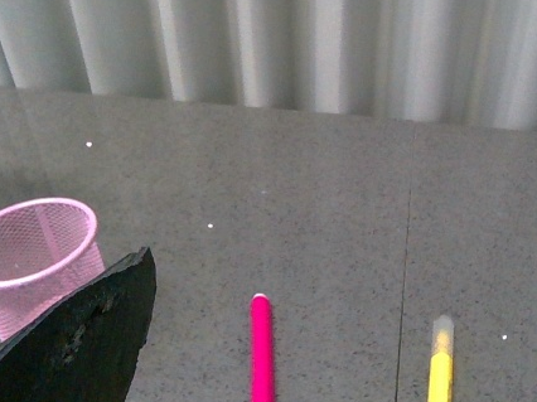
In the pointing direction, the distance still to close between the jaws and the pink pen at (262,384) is 136 mm.
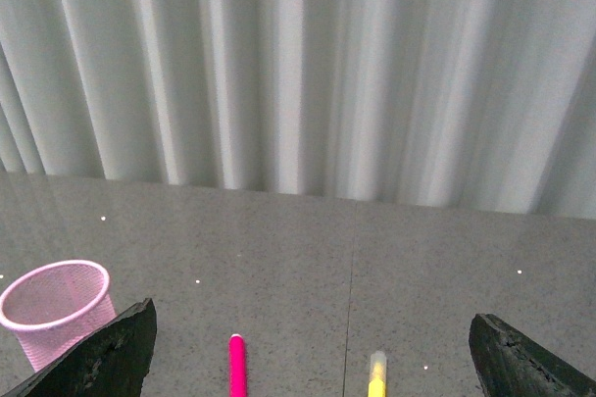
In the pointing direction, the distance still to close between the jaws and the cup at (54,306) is 201 mm.
